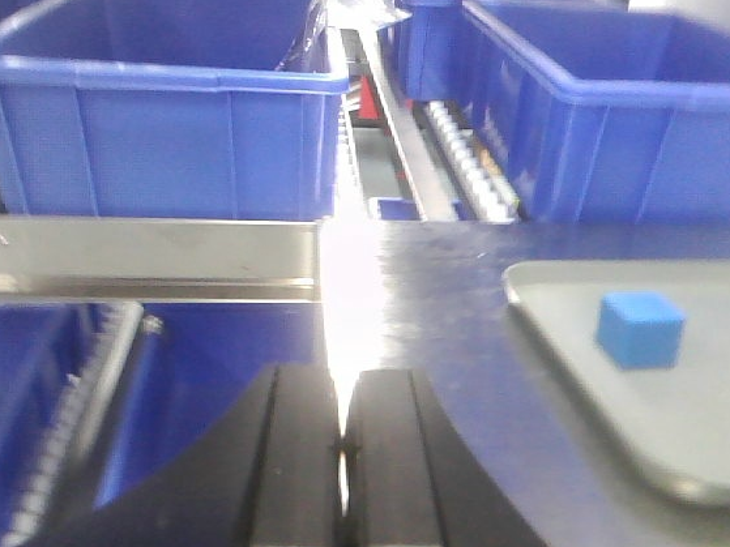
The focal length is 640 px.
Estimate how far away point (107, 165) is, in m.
0.596
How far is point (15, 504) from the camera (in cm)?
98.4
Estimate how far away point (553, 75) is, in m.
0.598
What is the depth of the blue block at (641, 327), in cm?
39.6
